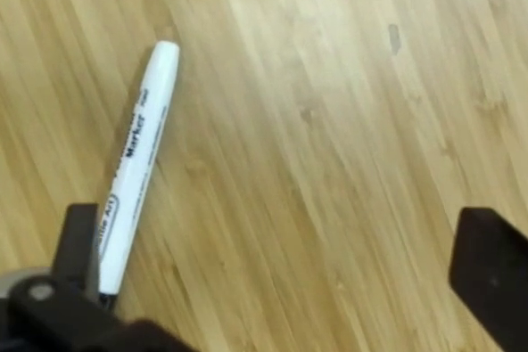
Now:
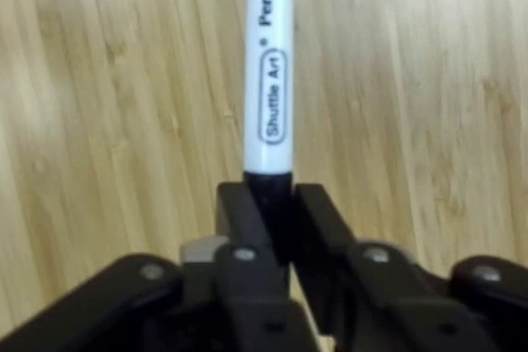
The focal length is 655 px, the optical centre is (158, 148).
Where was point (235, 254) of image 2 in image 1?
on the gripper
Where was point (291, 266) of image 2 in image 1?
on the gripper
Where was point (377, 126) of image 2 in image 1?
out of view
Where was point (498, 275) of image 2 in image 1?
on the gripper
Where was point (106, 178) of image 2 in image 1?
out of view
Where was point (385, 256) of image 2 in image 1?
on the gripper
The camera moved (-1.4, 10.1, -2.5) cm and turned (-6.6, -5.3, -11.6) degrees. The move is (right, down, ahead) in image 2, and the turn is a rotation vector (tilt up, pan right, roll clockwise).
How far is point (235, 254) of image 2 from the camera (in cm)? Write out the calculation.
In image 1: it moves with the camera, so can't triangulate
Depth by eye ≈ 12.9 cm
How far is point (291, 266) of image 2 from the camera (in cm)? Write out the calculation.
In image 1: it moves with the camera, so can't triangulate
Depth by eye ≈ 16.6 cm
